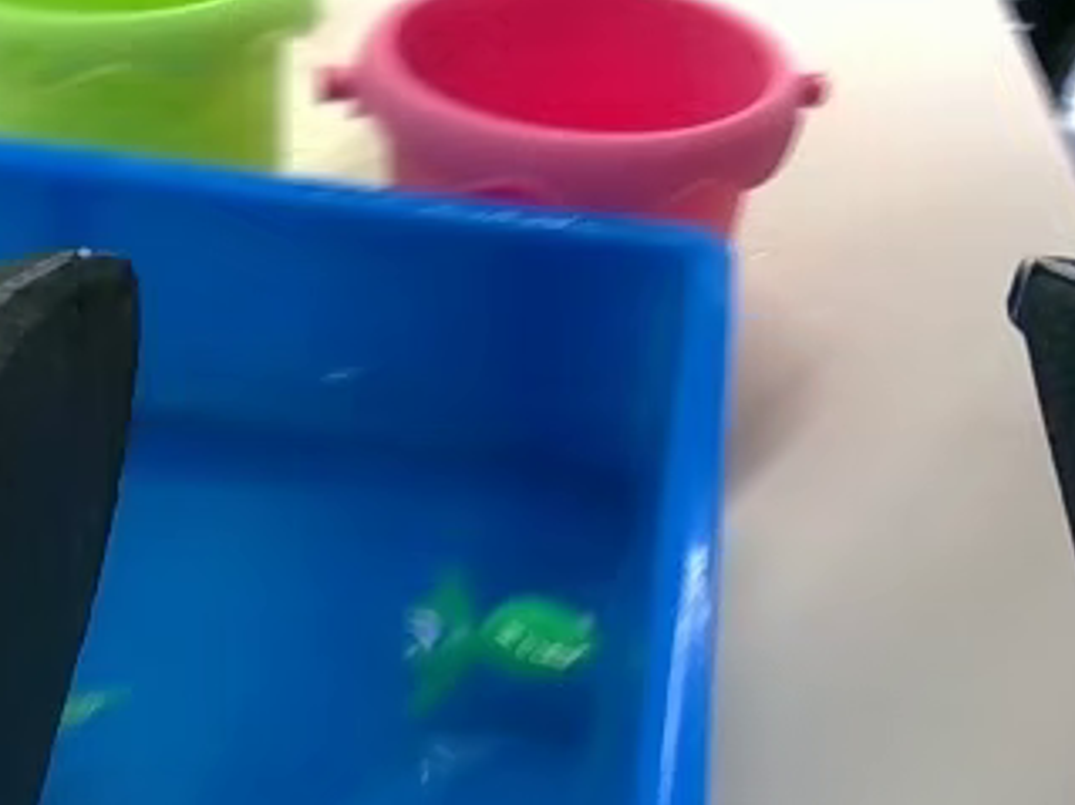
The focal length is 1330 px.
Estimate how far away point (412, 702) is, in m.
0.265
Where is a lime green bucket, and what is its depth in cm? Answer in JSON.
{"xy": [139, 55], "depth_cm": 34.2}
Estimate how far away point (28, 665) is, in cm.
7.4
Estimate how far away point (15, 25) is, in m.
0.332
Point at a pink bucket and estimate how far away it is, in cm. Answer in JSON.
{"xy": [534, 89], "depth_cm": 39.3}
